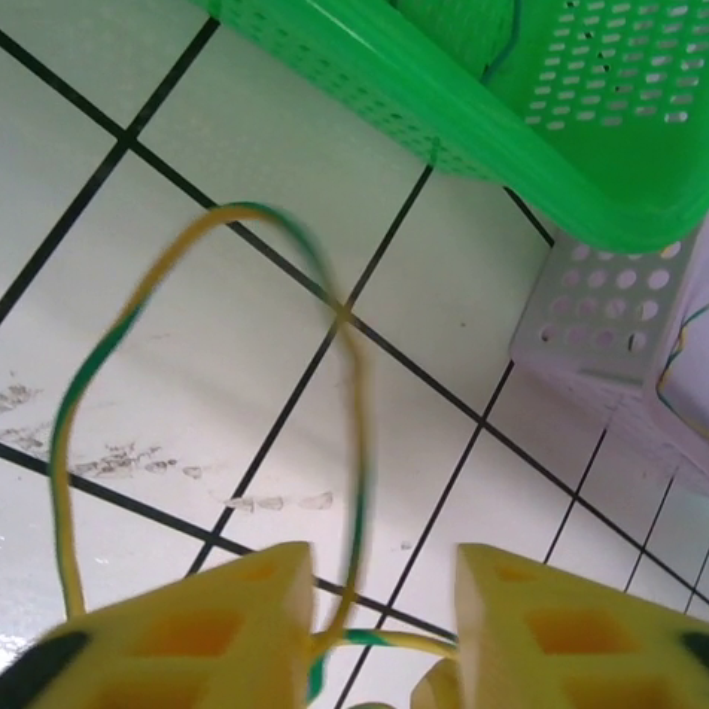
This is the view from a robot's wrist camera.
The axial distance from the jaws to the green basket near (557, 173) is 0.09 m.
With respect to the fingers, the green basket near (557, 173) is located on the right.
